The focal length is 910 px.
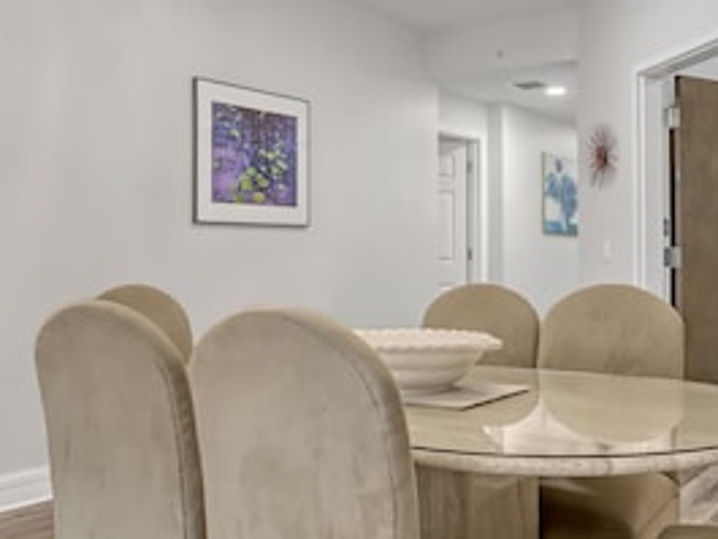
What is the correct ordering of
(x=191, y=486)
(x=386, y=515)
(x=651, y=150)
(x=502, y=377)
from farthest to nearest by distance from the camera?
1. (x=651, y=150)
2. (x=502, y=377)
3. (x=191, y=486)
4. (x=386, y=515)

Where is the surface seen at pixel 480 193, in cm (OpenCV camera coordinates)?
(105, -65, 770)

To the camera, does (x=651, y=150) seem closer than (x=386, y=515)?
No

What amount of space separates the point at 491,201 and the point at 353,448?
666 centimetres

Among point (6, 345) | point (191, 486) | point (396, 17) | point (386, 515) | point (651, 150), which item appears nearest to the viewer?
point (386, 515)

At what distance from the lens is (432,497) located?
6.00 feet

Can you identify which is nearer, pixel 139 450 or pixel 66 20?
pixel 139 450

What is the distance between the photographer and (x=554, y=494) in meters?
2.15

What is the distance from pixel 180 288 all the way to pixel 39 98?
3.61ft

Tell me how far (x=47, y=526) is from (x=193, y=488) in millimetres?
2224

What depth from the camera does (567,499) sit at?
6.98ft

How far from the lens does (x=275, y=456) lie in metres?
1.32

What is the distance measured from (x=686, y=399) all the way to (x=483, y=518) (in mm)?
499

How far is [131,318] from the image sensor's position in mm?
1557

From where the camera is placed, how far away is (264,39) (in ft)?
16.1

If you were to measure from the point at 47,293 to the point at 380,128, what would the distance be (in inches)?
101

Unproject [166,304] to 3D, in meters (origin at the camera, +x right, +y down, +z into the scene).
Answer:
(-0.53, 0.10, 2.61)

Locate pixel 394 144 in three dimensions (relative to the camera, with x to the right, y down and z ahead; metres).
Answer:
(0.24, -0.82, 5.91)

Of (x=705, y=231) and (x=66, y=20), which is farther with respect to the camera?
(x=705, y=231)

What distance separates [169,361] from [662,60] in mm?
3626

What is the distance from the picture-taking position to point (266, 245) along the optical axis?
4.97 meters

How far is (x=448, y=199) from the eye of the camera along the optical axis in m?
7.60

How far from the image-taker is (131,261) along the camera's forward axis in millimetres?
4278
